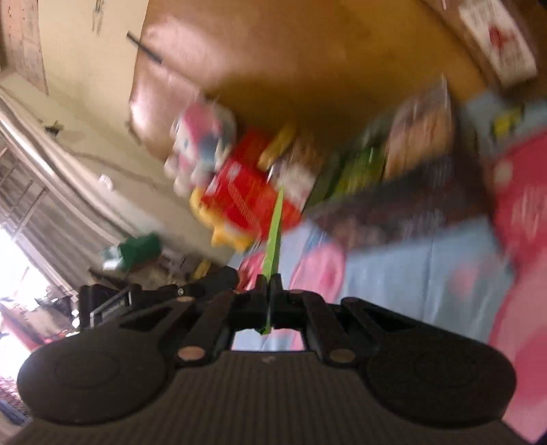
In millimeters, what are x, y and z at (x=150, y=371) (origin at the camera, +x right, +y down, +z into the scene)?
(-27, 35, 46)

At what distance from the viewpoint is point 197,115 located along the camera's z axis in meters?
0.461

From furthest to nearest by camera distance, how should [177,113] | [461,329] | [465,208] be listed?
[177,113] > [465,208] > [461,329]

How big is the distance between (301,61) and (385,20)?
16.1 centimetres

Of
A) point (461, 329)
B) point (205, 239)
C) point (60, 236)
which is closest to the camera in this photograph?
point (461, 329)

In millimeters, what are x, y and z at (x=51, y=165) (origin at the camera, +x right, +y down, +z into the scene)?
(-968, -244, 820)

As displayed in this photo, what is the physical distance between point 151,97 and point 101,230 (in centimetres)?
84.0

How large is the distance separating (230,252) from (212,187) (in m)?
0.446

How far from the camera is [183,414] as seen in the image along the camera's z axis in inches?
1.41

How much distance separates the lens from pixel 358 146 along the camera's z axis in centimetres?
29.6

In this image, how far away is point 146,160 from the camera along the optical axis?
32.56 inches

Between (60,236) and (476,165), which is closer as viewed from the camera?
(476,165)

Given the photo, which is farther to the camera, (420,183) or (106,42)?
(106,42)

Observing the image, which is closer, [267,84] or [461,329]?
[461,329]

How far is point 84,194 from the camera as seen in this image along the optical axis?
93.1cm

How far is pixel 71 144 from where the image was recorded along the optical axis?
0.729 m

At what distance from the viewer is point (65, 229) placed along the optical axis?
4.797 feet

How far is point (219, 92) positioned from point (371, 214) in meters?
0.418

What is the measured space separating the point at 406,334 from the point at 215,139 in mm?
459

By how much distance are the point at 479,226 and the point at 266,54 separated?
0.404 metres

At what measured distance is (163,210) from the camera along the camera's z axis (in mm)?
860

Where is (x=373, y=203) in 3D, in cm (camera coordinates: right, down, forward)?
(9.4, -1.5, 20.9)

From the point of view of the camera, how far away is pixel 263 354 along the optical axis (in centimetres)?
5.7
